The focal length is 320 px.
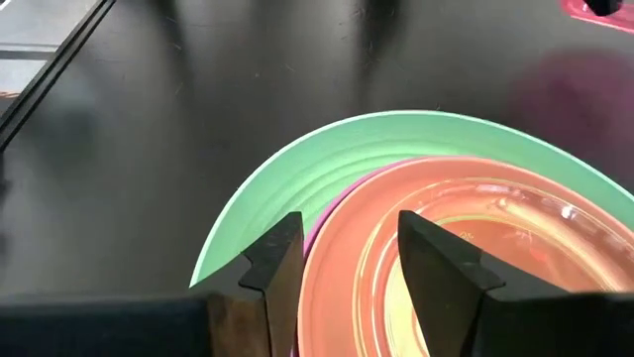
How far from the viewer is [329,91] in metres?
0.296

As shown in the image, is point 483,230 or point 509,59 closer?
point 483,230

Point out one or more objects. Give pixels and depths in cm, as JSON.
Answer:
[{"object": "orange plate", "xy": [346, 247], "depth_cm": 16.3}, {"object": "large green plate", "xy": [287, 183], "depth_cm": 19.5}]

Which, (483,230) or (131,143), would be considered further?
(131,143)

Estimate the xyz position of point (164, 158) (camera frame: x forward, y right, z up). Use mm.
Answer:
(251, -119, 16)

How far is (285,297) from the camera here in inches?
3.10

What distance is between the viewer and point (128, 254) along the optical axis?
0.206 metres

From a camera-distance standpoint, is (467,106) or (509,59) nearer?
(467,106)

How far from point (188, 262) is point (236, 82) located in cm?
17.5

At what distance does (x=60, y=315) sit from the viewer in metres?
0.035

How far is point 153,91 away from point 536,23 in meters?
0.421

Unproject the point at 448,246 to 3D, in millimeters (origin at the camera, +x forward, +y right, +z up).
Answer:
(78, 32, -16)

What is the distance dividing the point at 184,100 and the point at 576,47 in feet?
1.325

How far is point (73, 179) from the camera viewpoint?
240 mm

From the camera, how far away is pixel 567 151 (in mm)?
256

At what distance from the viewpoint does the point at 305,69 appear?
31.4 centimetres

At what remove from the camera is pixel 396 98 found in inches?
11.44

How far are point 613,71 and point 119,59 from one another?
49.4cm
